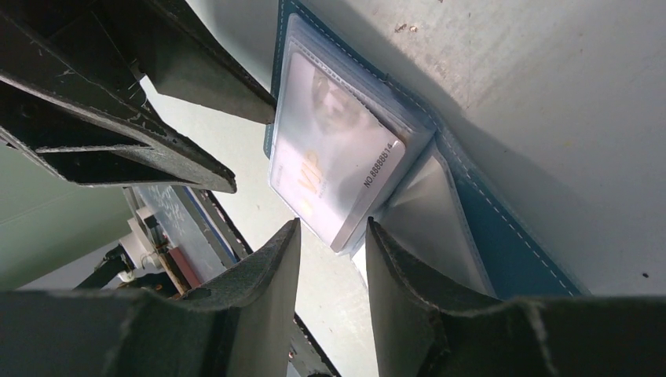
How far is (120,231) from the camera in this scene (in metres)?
1.956

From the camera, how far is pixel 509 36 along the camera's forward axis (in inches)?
3.31

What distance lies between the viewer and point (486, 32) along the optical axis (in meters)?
0.088

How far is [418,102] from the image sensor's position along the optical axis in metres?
0.113

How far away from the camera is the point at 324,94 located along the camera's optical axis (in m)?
0.123

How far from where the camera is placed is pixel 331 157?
137 mm

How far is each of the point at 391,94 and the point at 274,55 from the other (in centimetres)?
7.2

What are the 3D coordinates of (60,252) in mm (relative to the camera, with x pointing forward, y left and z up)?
(1761, 1451, -336)

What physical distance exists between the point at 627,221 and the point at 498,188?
0.032m

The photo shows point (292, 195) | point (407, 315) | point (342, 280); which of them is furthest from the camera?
point (342, 280)

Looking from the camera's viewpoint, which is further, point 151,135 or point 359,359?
point 359,359

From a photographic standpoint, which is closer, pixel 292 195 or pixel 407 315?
pixel 407 315

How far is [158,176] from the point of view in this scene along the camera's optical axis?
5.99 inches

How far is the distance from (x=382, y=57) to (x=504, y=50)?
4.1cm

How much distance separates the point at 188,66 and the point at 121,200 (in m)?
1.937

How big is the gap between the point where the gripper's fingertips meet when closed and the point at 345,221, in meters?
0.007

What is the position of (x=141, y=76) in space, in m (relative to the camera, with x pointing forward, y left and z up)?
(0.175, 0.101, 0.058)

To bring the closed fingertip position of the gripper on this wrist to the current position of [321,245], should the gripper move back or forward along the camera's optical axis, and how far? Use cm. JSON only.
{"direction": "forward", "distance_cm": 6.9}

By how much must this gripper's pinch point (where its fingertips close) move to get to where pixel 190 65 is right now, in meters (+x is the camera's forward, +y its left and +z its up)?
(0.003, 0.064, 0.073)

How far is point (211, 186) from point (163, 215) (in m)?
0.614

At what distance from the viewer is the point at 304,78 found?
12.6 cm

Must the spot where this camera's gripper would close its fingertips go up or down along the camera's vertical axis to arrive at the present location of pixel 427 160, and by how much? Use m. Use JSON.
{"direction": "up", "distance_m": 0.027}

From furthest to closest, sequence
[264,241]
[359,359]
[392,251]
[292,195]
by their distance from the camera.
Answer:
[264,241], [359,359], [292,195], [392,251]

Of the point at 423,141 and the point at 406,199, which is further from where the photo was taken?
the point at 406,199

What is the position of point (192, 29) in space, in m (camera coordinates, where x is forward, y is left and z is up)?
(0.141, 0.060, 0.067)

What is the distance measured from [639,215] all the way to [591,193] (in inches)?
0.42

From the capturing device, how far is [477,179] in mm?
109
